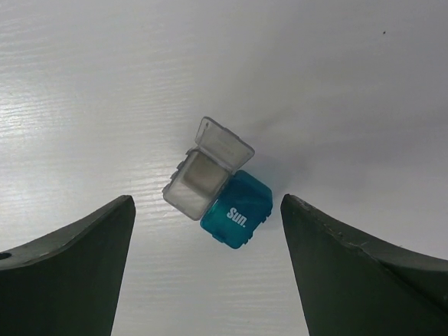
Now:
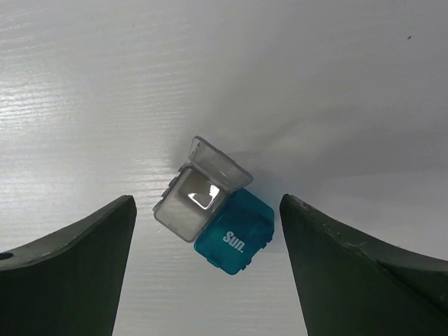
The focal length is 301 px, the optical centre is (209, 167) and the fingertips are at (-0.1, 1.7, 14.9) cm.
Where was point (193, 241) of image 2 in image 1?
[199, 219]
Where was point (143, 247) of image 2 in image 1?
[151, 231]
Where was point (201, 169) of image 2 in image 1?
[207, 151]
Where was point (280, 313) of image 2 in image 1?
[279, 288]
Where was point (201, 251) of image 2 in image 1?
[207, 228]
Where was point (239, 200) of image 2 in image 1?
[241, 179]
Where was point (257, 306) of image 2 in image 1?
[258, 281]
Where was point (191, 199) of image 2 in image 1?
[196, 183]
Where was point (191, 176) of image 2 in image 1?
[196, 160]
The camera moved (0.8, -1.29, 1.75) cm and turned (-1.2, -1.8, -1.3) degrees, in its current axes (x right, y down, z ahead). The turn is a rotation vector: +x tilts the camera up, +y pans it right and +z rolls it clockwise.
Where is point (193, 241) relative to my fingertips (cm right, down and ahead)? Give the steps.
In image 1: (199, 219)
Lens distortion: small
Without the rotation = (199, 219) rotated by (1.2, 1.8, 1.3) degrees = (207, 212)
Parallax in y = 212 − 241 = -29 px
Pixels from centre = 212 − 167 = 45 px
Depth = (focal length × move down − pixels from centre × move ahead) ÷ parallax = (301 × (-1.29) − 45 × 1.75) ÷ (-29) = (-388.29 − 78.75) ÷ (-29) = -467.04 ÷ (-29) = 16.1 cm
Right of the camera = (x − centre x) × depth ÷ focal length = (193 − 209) × 16.1 ÷ 301 = -0.9 cm
Down from the camera = (y − centre y) × depth ÷ focal length = (241 − 167) × 16.1 ÷ 301 = 4.0 cm
Offset = (right, down, depth) − fingertips = (-0.9, 4.0, 16.1) − (-0.1, 1.7, 14.9) = (-0.8, 2.3, 1.2) cm
Between the fingers? no
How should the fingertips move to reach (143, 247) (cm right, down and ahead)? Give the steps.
In image 1: (151, 231)
Lens distortion: small
Without the rotation = (151, 231) rotated by (1.2, 1.8, 1.3) degrees = (160, 223)
Parallax in y = 223 − 247 = -24 px
Pixels from centre = 223 − 167 = 56 px
Depth = (focal length × move down − pixels from centre × move ahead) ÷ parallax = (301 × (-1.29) − 56 × 1.75) ÷ (-24) = (-388.29 − 98) ÷ (-24) = -486.29 ÷ (-24) = 20.3 cm
Right of the camera = (x − centre x) × depth ÷ focal length = (143 − 209) × 20.3 ÷ 301 = -4.5 cm
Down from the camera = (y − centre y) × depth ÷ focal length = (247 − 167) × 20.3 ÷ 301 = 5.4 cm
Offset = (right, down, depth) − fingertips = (-4.5, 5.4, 20.3) − (-0.1, 1.7, 14.9) = (-4.4, 3.7, 5.4) cm
Between the fingers? no
